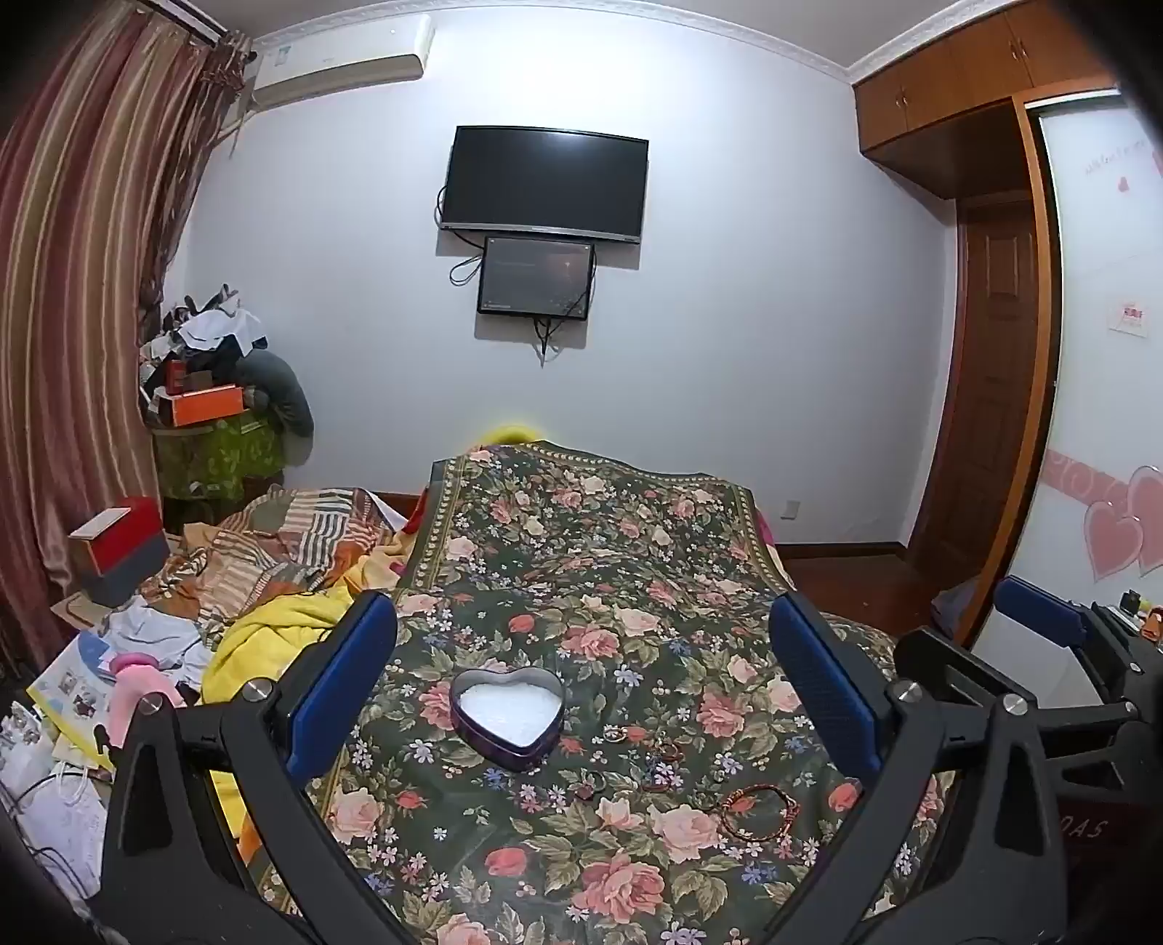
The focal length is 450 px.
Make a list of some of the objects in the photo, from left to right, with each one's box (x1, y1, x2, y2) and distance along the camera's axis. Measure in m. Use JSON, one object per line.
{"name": "plaid blanket", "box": [140, 486, 392, 649], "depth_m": 0.913}
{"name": "yellow blanket", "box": [202, 581, 353, 837], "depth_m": 0.417}
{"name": "black television", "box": [440, 126, 648, 243], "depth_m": 1.361}
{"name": "heart-shaped box", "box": [449, 667, 566, 773], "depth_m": 0.294}
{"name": "black monitor", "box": [478, 236, 596, 321], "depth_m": 1.477}

